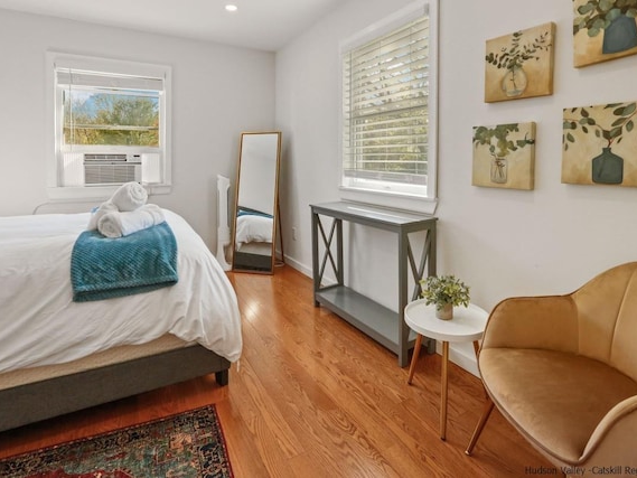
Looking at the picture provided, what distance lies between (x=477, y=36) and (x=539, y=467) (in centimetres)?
204

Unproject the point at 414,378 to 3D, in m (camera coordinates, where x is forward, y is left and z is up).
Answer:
(2.21, -0.53, -0.77)

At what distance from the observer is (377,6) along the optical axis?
2888mm

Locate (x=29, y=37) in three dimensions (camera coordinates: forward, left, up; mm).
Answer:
(3601, 2592, 1809)

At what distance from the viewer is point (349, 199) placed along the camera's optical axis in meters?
3.36

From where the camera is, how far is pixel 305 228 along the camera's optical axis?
426cm

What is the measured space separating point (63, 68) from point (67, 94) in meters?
0.23

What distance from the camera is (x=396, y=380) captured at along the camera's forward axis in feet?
7.23

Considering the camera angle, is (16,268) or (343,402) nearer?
(16,268)

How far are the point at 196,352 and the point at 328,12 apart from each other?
3.06 m

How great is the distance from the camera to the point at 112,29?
3.90 m

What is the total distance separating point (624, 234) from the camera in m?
1.58

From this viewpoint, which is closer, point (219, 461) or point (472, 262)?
point (219, 461)

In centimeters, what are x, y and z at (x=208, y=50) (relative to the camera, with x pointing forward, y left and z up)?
(436, 119, 205)

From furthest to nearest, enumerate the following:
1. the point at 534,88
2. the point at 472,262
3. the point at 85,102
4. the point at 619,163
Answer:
the point at 85,102, the point at 472,262, the point at 534,88, the point at 619,163

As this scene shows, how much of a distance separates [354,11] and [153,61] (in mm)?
2188

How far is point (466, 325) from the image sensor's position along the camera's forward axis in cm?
186

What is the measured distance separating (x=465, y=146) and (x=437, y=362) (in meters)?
1.27

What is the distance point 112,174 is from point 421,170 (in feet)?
10.4

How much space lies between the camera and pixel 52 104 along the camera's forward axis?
375 cm

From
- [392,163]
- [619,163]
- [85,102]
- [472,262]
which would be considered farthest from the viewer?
[85,102]

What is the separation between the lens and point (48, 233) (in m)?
2.16

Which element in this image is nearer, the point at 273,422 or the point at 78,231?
the point at 273,422
